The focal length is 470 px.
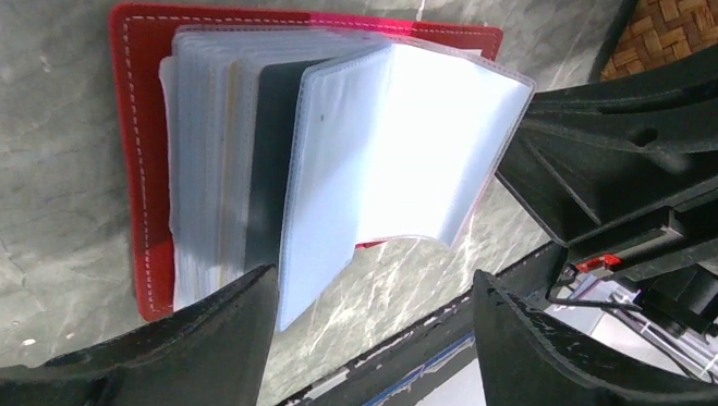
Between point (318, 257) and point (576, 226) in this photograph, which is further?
point (576, 226)

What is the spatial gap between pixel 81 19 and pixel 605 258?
0.637ft

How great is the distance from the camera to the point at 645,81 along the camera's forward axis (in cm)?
16.7

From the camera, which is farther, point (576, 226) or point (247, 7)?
point (576, 226)

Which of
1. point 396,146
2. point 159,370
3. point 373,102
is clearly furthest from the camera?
point 396,146

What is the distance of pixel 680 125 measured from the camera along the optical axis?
0.149 meters

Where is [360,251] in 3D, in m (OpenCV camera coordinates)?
(0.001, 0.025, 0.242)

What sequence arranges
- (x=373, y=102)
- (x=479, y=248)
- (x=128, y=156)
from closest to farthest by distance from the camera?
(x=128, y=156) < (x=373, y=102) < (x=479, y=248)

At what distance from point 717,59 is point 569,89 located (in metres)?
0.049

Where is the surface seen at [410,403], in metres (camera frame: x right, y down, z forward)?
(0.045, 0.175, 0.401)

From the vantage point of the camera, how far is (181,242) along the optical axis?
0.152 metres

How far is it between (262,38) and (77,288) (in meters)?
0.097

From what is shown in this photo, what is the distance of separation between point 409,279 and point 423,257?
0.055 ft

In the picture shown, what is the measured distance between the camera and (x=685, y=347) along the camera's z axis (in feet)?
2.178

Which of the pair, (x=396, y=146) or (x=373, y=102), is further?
(x=396, y=146)

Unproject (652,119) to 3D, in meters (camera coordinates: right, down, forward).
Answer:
(0.103, -0.030, 0.158)

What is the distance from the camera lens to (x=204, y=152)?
0.442ft

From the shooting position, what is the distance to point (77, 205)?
5.50 inches

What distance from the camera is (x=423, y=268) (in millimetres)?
295

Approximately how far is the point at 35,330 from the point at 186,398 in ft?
0.317

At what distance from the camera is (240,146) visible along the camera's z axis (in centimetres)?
13.4

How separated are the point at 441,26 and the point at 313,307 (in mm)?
146

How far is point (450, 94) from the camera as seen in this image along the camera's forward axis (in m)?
0.183
